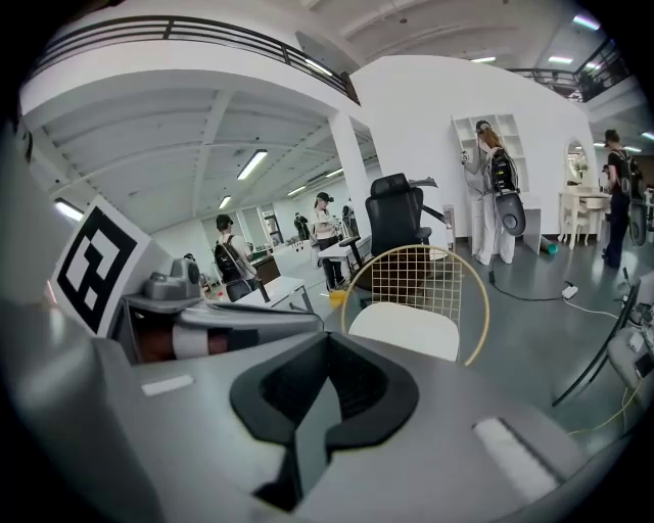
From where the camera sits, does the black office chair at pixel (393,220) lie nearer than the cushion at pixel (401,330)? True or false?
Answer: False.
